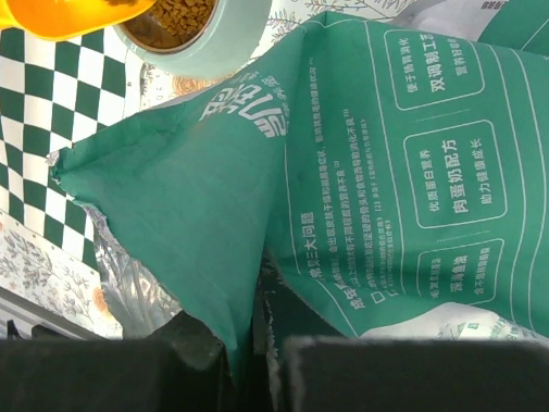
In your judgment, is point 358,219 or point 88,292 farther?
point 88,292

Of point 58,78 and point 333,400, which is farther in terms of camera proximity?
point 58,78

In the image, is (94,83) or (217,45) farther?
(94,83)

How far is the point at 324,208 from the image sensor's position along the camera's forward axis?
0.170 m

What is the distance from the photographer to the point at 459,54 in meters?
0.177

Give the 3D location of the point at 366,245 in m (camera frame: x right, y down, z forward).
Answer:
(0.034, 0.014, 0.176)

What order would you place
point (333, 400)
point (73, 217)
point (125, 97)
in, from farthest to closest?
point (73, 217)
point (125, 97)
point (333, 400)

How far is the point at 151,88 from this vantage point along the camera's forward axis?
1.544 ft

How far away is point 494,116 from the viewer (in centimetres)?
17.8

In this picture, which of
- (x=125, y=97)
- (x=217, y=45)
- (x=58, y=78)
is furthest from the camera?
(x=58, y=78)

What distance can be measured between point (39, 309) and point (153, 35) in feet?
1.478

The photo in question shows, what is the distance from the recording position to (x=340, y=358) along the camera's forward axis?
0.033m

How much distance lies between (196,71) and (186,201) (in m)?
0.336

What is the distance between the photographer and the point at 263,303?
0.096 metres

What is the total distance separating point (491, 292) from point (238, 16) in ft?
0.939

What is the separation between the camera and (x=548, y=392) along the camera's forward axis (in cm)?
3.2

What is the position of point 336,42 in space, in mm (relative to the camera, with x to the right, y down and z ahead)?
(22, -59, 170)

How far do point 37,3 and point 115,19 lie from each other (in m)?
0.060

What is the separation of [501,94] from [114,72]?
0.410 m

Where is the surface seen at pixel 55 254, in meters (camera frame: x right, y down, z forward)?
(-0.289, 0.065, 0.608)

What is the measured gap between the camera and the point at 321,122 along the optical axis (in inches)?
6.60

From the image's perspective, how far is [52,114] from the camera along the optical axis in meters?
0.544
